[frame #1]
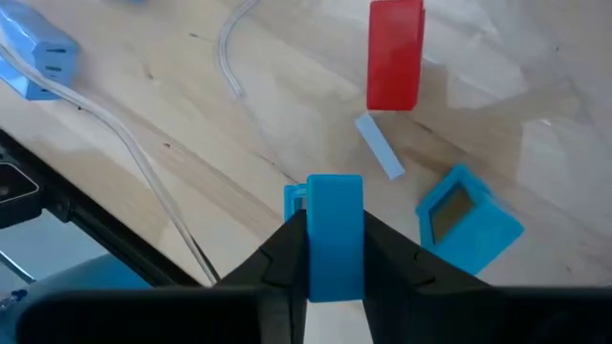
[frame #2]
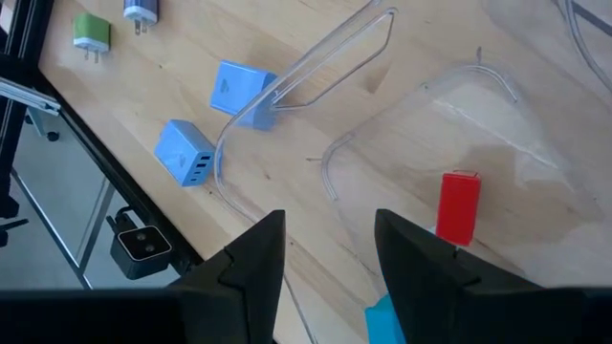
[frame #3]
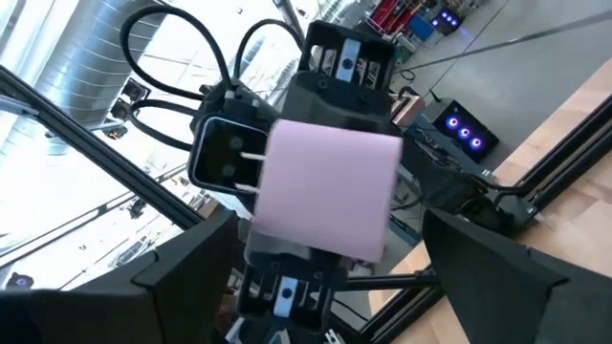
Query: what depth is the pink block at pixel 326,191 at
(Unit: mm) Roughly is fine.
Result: 102
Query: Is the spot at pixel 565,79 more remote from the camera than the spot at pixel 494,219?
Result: yes
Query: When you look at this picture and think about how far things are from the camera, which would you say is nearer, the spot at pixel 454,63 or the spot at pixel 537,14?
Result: spot at pixel 537,14
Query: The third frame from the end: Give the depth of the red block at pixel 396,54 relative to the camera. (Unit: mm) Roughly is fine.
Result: 105
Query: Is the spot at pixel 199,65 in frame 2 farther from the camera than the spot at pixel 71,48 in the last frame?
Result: no
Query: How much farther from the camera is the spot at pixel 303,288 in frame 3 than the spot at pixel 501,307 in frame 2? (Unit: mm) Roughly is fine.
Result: 141
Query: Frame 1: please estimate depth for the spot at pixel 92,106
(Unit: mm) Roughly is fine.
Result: 234
